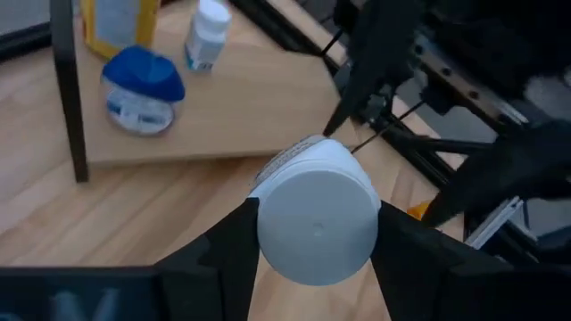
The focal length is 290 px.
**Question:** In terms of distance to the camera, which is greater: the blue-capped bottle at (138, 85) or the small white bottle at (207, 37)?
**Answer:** the small white bottle

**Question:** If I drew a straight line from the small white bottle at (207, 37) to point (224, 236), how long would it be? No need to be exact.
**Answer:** 33 centimetres

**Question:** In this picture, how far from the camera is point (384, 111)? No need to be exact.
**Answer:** 61 centimetres

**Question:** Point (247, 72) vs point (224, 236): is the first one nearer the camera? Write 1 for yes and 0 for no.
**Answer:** 0

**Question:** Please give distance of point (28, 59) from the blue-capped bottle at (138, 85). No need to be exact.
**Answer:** 20 centimetres

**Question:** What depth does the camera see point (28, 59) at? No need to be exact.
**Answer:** 33 centimetres

